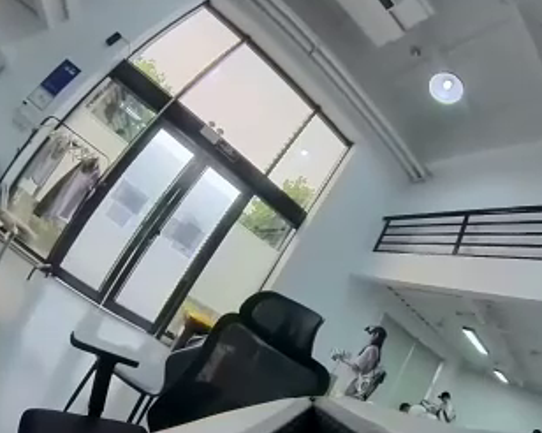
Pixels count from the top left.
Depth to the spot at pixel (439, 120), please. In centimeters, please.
Roughly 449.0cm.
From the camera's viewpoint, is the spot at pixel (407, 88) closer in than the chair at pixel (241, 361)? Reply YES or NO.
NO
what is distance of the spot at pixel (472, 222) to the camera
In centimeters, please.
Roughly 298.7cm from the viewpoint.
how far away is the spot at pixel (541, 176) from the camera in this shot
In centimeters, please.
About 245.7cm from the camera.
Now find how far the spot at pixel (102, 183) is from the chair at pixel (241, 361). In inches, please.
Estimated: 123.0in.
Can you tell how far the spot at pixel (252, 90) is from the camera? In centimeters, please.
407.5cm from the camera.
